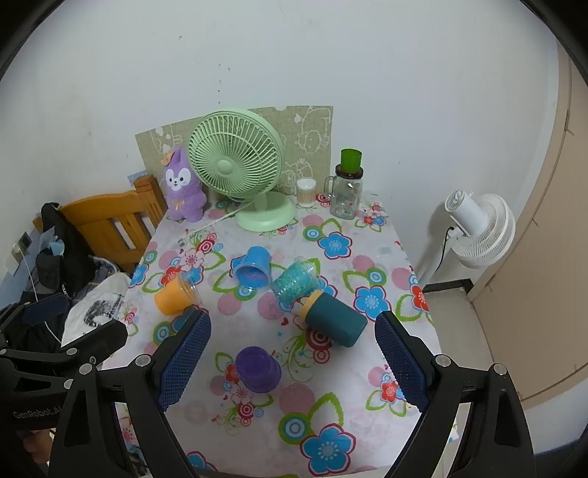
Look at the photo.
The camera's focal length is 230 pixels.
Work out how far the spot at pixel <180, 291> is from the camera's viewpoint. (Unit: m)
0.40 metres.

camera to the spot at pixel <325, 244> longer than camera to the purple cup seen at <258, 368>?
Yes.

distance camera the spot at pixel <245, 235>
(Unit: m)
0.59 metres.

